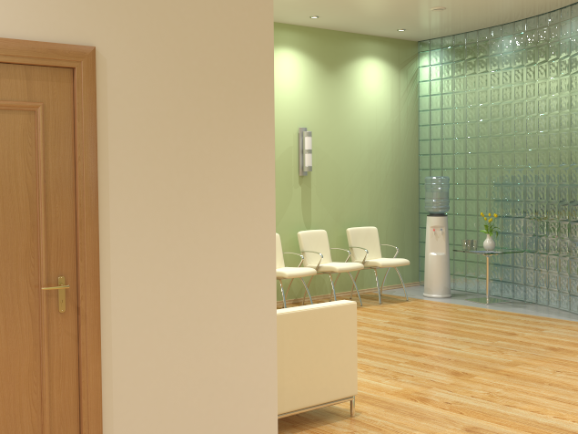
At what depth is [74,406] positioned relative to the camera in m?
3.45

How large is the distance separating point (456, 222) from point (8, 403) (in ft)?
27.4

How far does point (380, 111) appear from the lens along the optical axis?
35.3 feet

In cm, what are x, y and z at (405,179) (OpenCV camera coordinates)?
(157, -51, 1114)

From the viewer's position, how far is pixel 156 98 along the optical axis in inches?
144

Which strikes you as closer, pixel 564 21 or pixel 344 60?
pixel 564 21

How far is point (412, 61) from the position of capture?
11.2 metres

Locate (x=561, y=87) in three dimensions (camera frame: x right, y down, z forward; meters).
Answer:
(3.01, -1.43, 9.25)

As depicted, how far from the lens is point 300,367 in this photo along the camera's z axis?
16.1 feet

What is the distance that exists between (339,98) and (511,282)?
3089 mm

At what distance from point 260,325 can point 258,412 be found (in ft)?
1.45

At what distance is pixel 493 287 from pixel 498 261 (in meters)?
0.35

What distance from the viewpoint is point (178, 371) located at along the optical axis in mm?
3800

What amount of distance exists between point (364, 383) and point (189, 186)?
9.38ft

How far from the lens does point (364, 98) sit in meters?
10.6

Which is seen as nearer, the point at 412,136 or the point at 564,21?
the point at 564,21

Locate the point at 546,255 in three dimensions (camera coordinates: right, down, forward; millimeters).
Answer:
(2945, 442, 9579)

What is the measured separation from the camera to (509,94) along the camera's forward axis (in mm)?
10048

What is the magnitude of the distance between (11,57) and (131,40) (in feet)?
1.93

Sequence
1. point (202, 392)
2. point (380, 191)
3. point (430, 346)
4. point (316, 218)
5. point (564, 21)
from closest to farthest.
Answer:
point (202, 392), point (430, 346), point (564, 21), point (316, 218), point (380, 191)

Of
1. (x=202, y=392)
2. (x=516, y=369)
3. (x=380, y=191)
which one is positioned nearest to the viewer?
(x=202, y=392)

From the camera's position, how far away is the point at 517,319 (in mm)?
8763

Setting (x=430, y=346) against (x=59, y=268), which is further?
(x=430, y=346)
